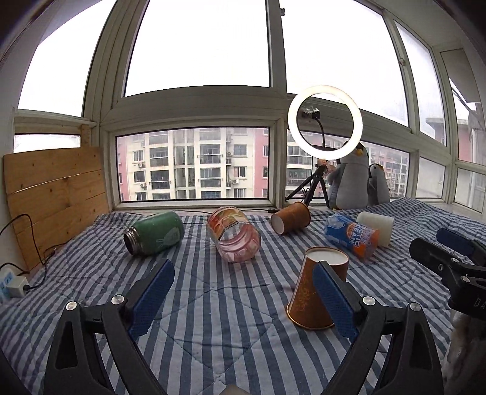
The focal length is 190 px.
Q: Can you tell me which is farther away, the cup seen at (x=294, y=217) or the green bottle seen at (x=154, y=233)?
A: the cup
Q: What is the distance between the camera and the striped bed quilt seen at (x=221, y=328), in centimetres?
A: 18.9 centimetres
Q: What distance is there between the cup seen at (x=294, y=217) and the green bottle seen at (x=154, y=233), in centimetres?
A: 32.3 centimetres
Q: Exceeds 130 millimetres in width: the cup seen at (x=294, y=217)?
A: no
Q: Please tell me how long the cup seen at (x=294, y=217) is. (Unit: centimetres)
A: 10.6 centimetres
